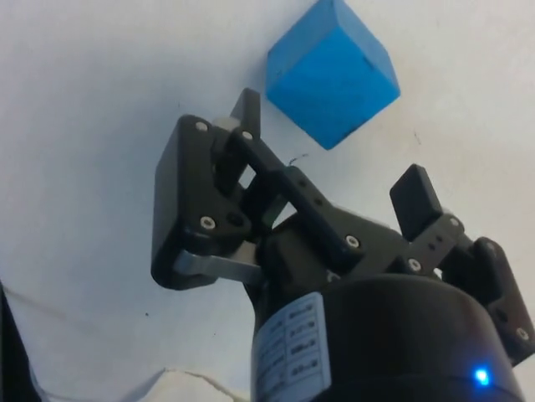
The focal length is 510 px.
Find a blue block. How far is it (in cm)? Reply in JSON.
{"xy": [331, 79], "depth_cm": 24.7}
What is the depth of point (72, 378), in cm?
53.1
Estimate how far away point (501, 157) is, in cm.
33.5
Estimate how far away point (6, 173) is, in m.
0.355
